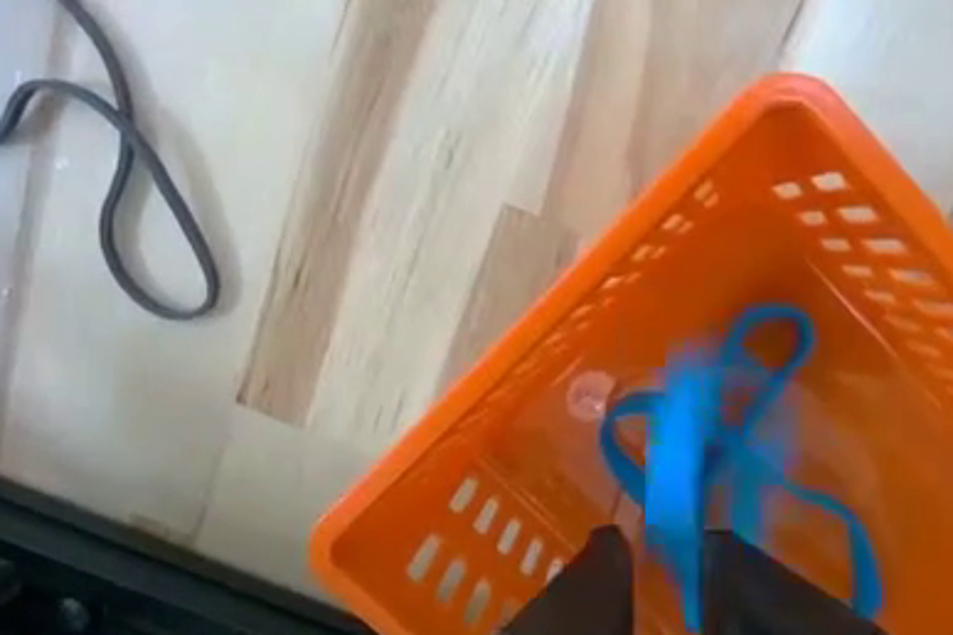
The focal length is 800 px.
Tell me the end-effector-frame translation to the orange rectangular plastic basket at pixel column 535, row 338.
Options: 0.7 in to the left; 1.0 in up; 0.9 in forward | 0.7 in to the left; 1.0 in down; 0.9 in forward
0.7 in to the left; 1.0 in up; 0.9 in forward
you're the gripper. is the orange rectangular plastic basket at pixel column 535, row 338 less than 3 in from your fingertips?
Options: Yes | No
Yes
